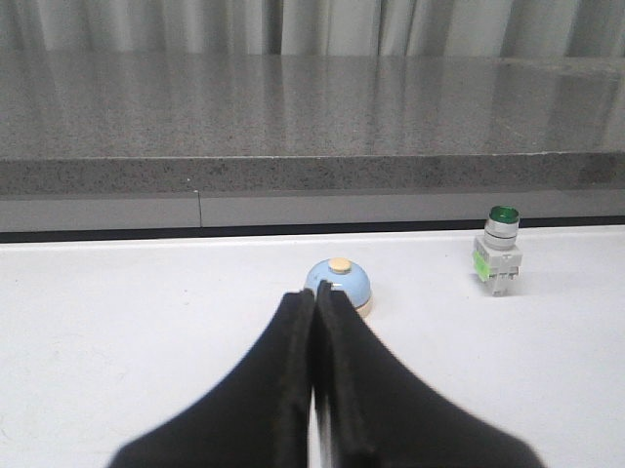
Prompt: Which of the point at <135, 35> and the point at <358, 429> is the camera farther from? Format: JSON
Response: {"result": "point at <135, 35>"}

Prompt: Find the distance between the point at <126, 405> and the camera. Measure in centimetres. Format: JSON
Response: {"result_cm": 33.6}

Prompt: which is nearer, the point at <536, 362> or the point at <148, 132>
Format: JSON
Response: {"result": "point at <536, 362>"}

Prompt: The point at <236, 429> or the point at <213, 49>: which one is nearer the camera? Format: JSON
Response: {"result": "point at <236, 429>"}

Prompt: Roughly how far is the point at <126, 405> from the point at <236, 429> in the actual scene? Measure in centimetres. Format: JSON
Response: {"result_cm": 31.6}

